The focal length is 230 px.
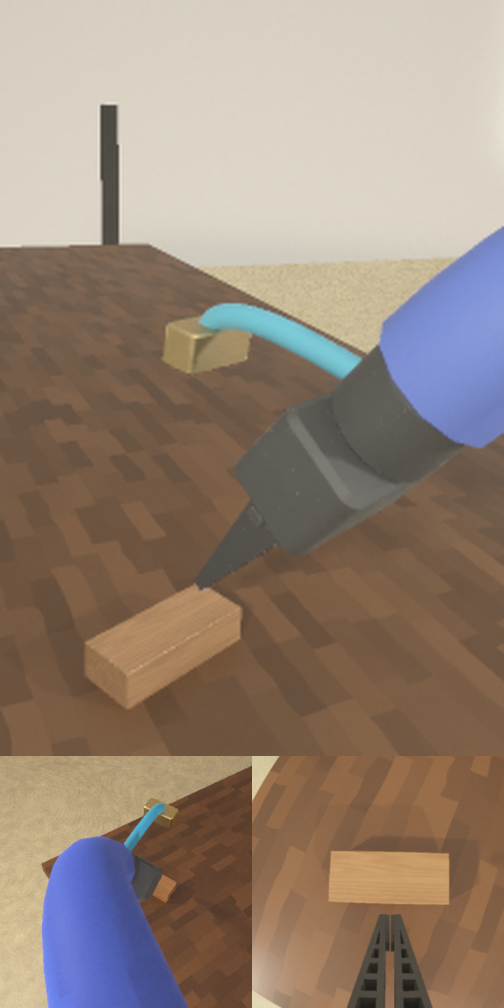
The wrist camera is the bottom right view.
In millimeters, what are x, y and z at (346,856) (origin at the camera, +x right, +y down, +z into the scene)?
(-26, -21, 183)

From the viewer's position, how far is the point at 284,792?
22.3 cm

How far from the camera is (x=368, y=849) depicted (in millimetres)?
210

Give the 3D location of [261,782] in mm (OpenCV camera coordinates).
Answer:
(-598, -500, 980)

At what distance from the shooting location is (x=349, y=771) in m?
0.220

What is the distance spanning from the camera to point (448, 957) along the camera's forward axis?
194 mm

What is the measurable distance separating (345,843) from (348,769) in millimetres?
84

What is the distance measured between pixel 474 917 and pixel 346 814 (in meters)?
0.157

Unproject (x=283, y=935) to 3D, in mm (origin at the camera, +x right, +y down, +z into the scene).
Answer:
(-93, 52, 206)

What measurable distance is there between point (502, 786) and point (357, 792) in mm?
158

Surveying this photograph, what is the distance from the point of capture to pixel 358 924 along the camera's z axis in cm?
20.3

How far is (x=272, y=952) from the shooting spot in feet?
0.674

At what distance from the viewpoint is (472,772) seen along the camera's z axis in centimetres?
21.2

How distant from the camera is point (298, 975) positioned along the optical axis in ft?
0.661

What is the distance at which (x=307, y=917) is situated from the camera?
0.207 meters
